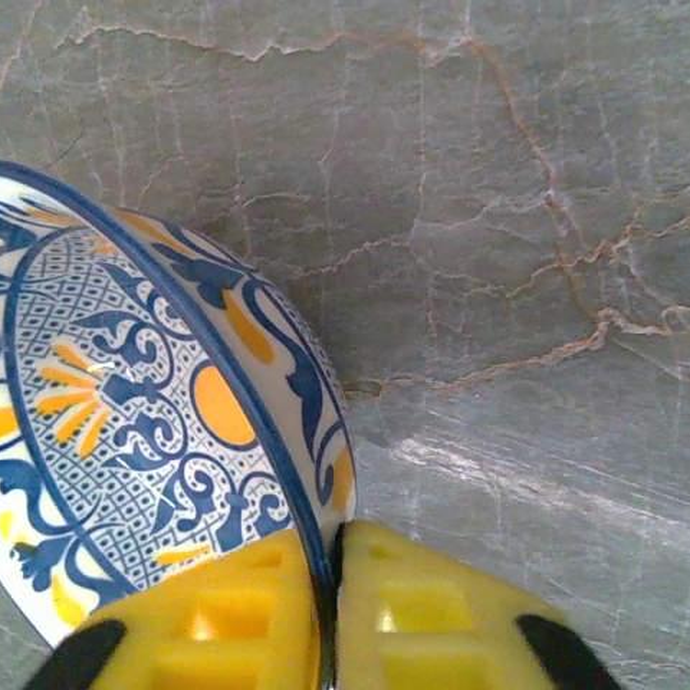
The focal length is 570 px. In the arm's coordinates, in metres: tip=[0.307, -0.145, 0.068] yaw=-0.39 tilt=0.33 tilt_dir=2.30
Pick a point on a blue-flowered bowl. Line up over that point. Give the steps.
Blue-flowered bowl: at (130, 406)
Going straight down, the gripper lands at: (400, 416)
Error right in the image ≈ -0.069 m
Error up in the image ≈ 0.002 m
Image right, in the arm's axes = (cos(yaw), sin(yaw)) = (cos(-0.39), sin(-0.39)) = (0.925, -0.380)
Image up, in the arm's axes = (-sin(yaw), cos(yaw)) = (0.380, 0.925)
Move = error right × image right + error up × image up = -0.069 × (0.925, -0.380) + 0.002 × (0.380, 0.925) = (-0.063, 0.028) m
Target = tip + move = (0.307, -0.145) + (-0.063, 0.028) = (0.244, -0.117) m
Distance to move = √((-0.063)² + 0.028²) = 0.069 m
Lined up before the move (within 0.02 m)? 0.069 ≥ 0.02, so no
